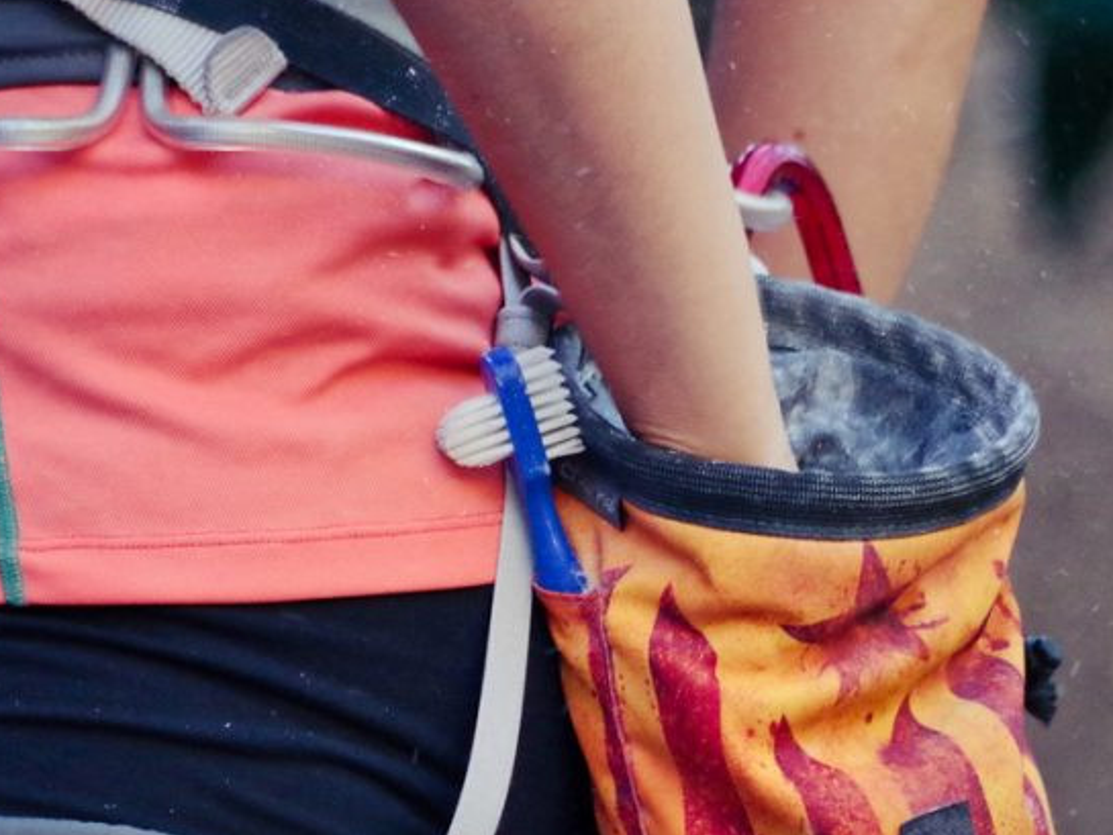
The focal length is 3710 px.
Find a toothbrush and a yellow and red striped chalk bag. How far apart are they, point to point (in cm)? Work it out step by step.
Toothbrush: pixel (534, 466), depth ≈ 99.3 cm
Yellow and red striped chalk bag: pixel (817, 705), depth ≈ 98.4 cm
Offset in the image plane ≈ 9.8 cm
Depth offset = 99.3 - 98.4 = 0.9 cm
Distance = sqrt(offset in the image plane^2 + depth offset^2) = sqrt(9.8^2 + 0.9^2) = 9.8 cm
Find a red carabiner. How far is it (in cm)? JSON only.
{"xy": [807, 209], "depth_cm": 112.3}
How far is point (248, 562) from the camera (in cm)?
97.4
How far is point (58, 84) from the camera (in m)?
0.999
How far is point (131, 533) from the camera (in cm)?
97.7
